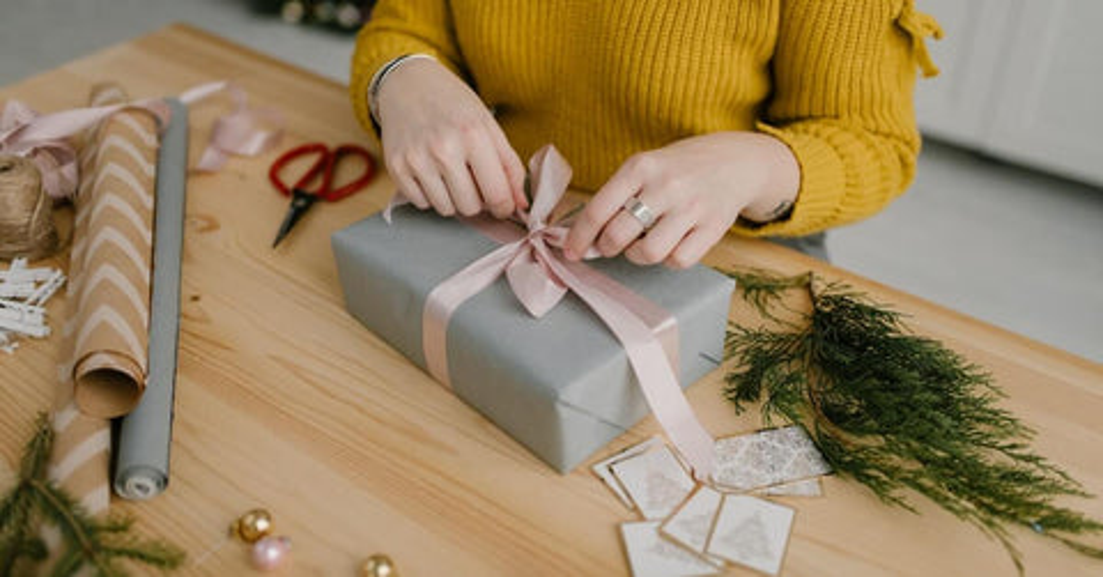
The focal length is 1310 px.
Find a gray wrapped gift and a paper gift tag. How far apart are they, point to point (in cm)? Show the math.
Gray wrapped gift: pixel (513, 345), depth ≈ 91.8 cm
Paper gift tag: pixel (768, 458), depth ≈ 93.6 cm
Offset in the image plane ≈ 19.9 cm
Depth offset = 93.6 - 91.8 = 1.8 cm
Total distance = √(offset in the image plane² + depth offset²) = √(19.9² + 1.8²) = 20.0 cm
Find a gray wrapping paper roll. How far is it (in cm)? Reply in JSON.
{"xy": [162, 329], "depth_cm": 102.5}
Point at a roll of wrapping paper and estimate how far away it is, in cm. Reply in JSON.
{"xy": [70, 421], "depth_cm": 93.9}
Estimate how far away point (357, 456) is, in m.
0.945
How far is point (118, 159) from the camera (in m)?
1.149
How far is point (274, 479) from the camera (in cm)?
92.9
